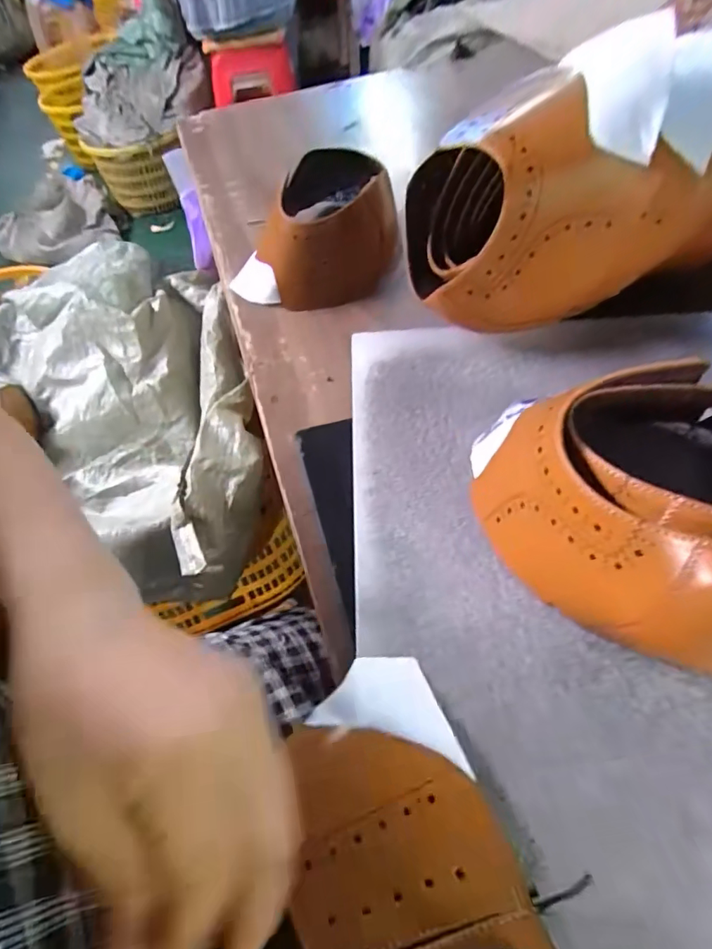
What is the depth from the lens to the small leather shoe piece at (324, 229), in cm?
48.9
